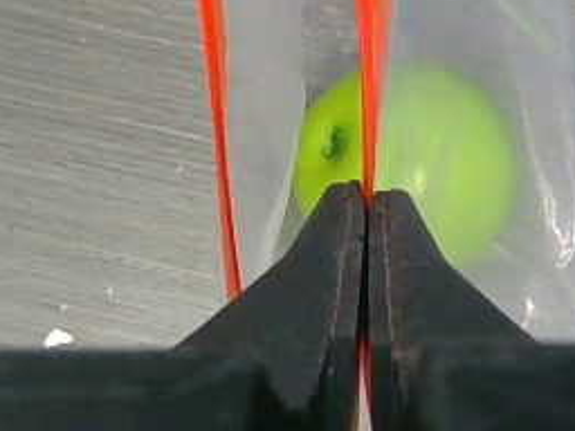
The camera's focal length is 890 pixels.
Q: depth from camera for the spot at (421, 257)
A: 4 inches
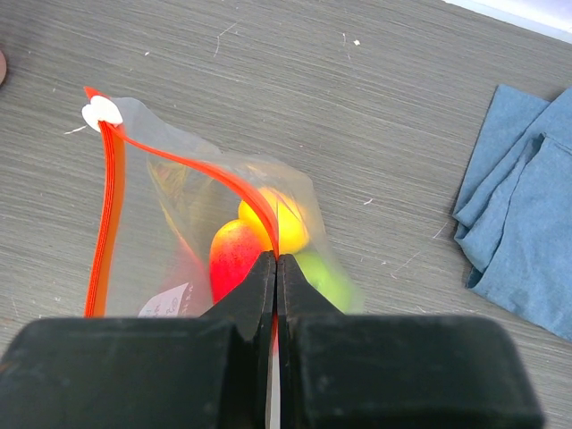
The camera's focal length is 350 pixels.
Q: depth from camera for the spot at (366, 186)
A: 16 inches
